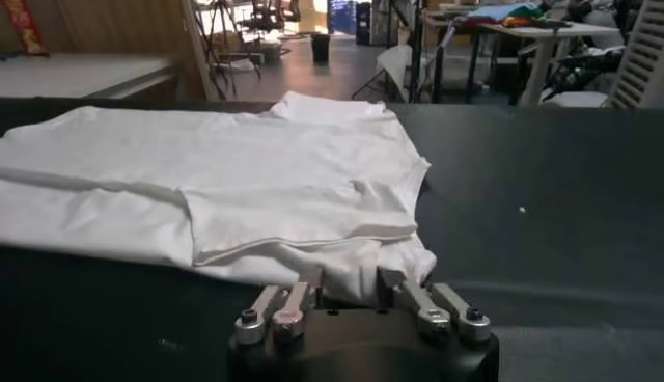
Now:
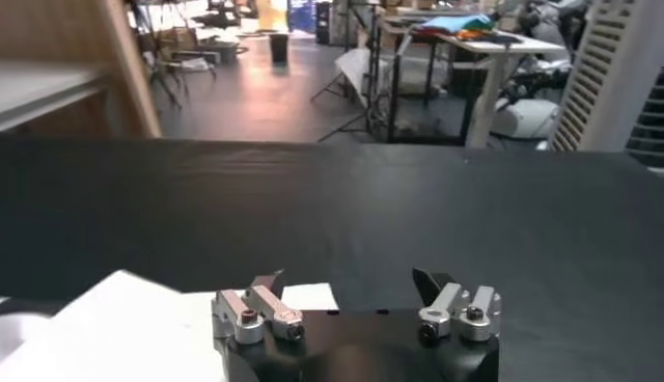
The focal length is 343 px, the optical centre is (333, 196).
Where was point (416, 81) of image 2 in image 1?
[458, 78]
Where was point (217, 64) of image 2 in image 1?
[261, 65]
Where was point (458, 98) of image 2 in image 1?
[501, 94]
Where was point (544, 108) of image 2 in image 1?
[592, 98]
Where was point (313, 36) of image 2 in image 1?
[354, 37]
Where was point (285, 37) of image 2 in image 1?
[327, 38]
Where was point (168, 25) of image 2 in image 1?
[218, 29]
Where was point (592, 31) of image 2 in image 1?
[650, 8]
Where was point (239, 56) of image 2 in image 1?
[282, 57]
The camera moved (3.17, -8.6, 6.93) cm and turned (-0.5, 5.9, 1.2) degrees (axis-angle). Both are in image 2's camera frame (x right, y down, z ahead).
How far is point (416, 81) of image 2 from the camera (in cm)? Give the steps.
In image 1: (458, 78)
Lens distortion: small
Without the rotation = (458, 78) rotated by (0.5, -5.9, -1.2) degrees = (417, 76)
Shift in y = 76 - 81 = -5 px, too small to triangulate
Estimated depth ≈ 363.2 cm
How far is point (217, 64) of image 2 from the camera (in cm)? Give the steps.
In image 1: (261, 65)
Lens distortion: small
Without the rotation = (261, 65) rotated by (0.5, -5.9, -1.2) degrees = (220, 60)
Shift in y = 60 - 64 = -4 px, too small to triangulate
Estimated depth ≈ 464.0 cm
